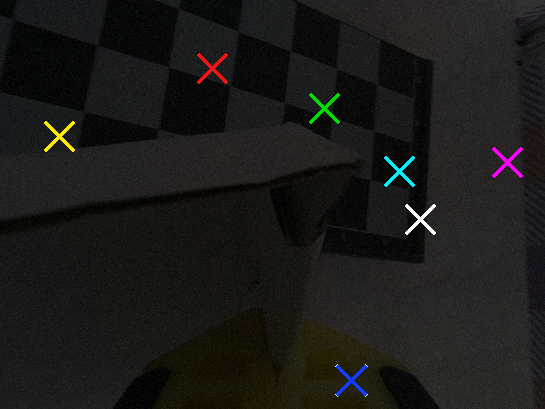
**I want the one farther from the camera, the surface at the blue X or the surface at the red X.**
surface at the red X

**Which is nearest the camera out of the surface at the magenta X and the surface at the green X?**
surface at the green X

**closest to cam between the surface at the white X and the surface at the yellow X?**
surface at the yellow X

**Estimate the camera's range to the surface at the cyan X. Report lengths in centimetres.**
27.2

